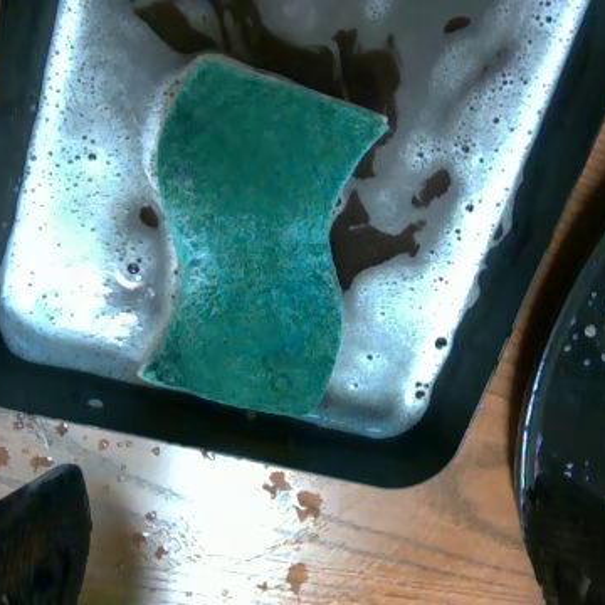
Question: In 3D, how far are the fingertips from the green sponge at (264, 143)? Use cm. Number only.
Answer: 12

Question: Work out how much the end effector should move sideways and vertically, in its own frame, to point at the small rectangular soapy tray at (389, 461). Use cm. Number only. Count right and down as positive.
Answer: 3, 8

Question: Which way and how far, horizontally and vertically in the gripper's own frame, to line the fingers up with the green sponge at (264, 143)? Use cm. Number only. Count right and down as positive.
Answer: -1, -4

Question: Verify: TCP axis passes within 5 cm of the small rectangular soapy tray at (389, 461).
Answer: No.

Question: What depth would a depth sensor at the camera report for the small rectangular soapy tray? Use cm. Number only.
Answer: 22

